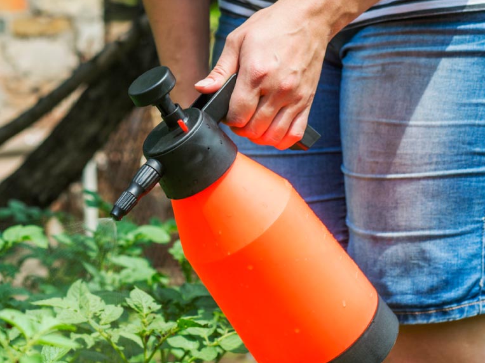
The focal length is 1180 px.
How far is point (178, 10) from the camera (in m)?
1.175
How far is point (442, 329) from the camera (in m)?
1.040
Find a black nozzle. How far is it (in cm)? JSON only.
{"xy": [137, 188], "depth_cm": 97.3}
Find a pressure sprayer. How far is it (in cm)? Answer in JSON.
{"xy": [262, 249], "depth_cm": 96.1}
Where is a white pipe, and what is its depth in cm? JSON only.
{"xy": [89, 186], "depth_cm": 234.5}
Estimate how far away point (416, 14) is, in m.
1.011
